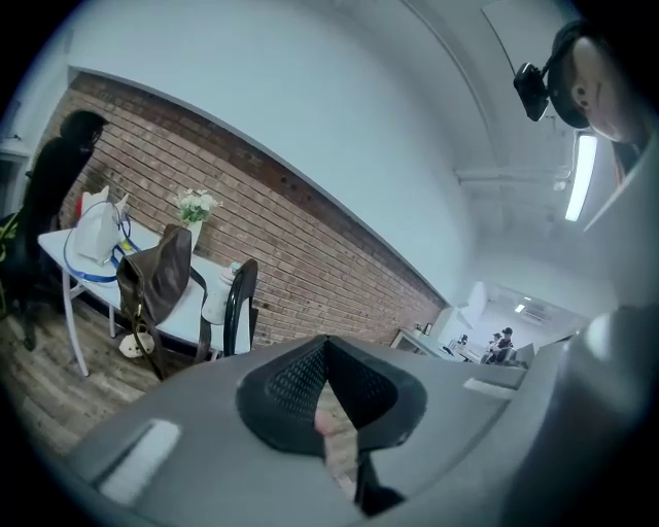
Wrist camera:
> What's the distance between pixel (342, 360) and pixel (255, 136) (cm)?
92.1 cm.
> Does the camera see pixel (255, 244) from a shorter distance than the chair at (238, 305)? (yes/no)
No.
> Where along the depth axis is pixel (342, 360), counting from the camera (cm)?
8.9 cm.
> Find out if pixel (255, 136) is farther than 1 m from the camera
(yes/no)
No.
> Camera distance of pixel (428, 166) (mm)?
1212 mm.
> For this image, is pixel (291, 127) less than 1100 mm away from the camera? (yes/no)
Yes.
